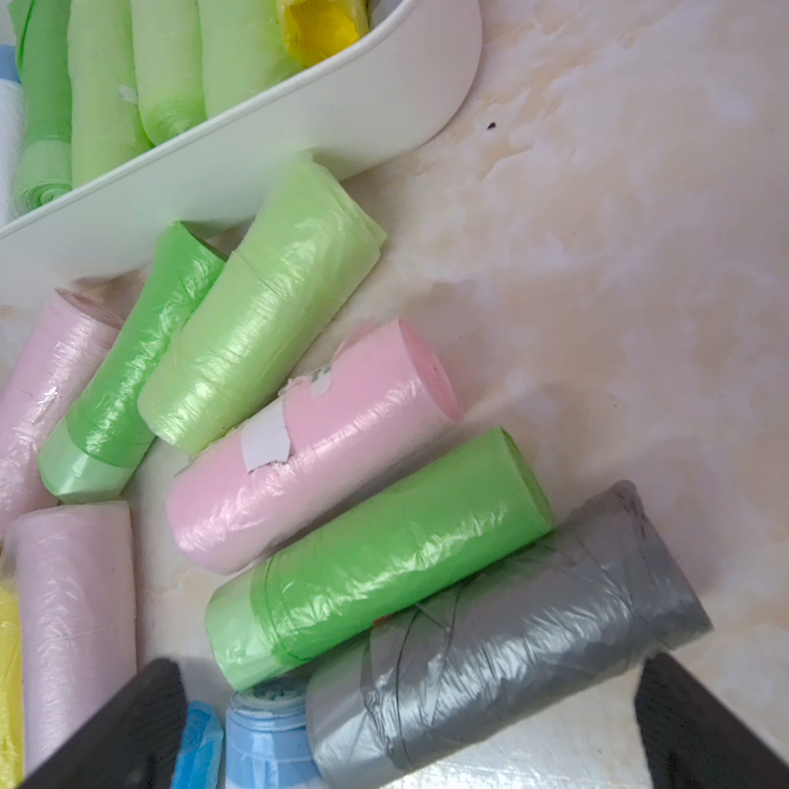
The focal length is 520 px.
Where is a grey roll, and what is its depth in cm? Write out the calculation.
Position in the image: (509, 633)
Edges: (314, 757), (671, 553)
Apparent size = sqrt((671 - 314)**2 + (757 - 553)**2) = 411 px
Real size ~ 14.3 cm
Distance from the camera = focal length * real size / apparent size = 520 * 14.3 / 411 = 18.1 cm
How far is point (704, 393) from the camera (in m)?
0.197
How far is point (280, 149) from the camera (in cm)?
22.7
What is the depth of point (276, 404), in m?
0.221
